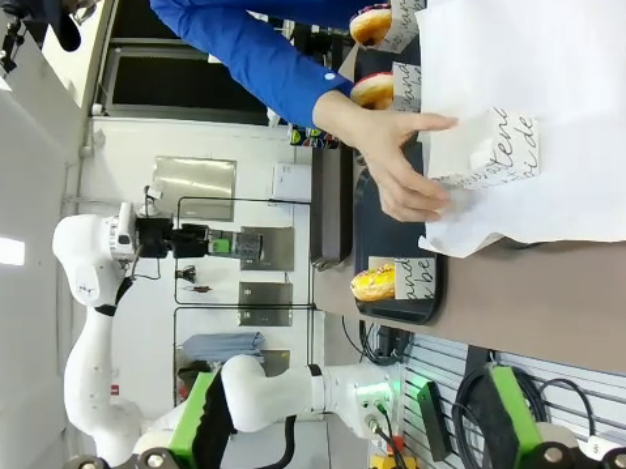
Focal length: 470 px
If I'm looking through this camera, how far away is the surface at (290, 408), in centimetres? Number only.
103.0
Is it the surface at (17, 363) or the surface at (178, 357) that's closer to the camera?
surface at (17, 363)
closer one? the surface at (593, 12) / the surface at (550, 376)
surface at (593, 12)
Looking at this photo, would you say the surface at (218, 156) is nearer to the camera than the surface at (459, 242)? Return a boolean.
False
Please compute the straight-line distance between the surface at (550, 376) and the surface at (290, 408). In centimetres, please. Number only.
63.5
